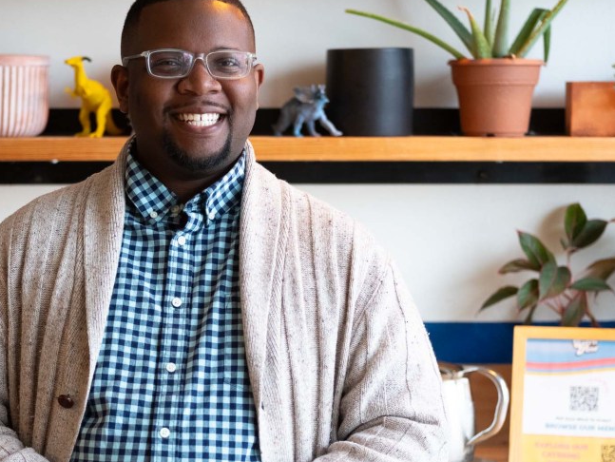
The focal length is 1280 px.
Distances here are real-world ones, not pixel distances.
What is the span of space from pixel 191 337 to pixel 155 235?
156mm

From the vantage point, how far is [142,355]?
160 centimetres

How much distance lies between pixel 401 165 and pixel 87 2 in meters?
0.75

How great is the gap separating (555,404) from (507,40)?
2.39 ft

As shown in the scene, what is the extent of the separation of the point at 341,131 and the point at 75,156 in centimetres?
54

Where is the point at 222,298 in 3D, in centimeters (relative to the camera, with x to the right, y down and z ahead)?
(-11, 9, 163)

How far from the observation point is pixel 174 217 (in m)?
1.69

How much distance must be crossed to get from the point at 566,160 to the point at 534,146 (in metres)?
0.08

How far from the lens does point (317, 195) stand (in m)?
2.74

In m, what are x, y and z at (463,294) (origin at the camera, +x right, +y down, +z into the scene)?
(0.33, 0.14, 2.78)

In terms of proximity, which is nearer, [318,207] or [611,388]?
[318,207]

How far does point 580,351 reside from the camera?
2565 mm

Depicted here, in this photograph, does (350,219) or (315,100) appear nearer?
(350,219)

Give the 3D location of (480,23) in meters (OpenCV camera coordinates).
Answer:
(0.36, -0.43, 2.72)

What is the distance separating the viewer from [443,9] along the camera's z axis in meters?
2.53

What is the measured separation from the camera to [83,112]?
2597 millimetres

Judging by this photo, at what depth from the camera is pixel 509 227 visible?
2.78 meters

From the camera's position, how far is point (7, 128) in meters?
2.53

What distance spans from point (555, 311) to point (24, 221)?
141cm

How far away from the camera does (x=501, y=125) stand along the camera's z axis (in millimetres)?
2558

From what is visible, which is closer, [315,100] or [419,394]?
[419,394]
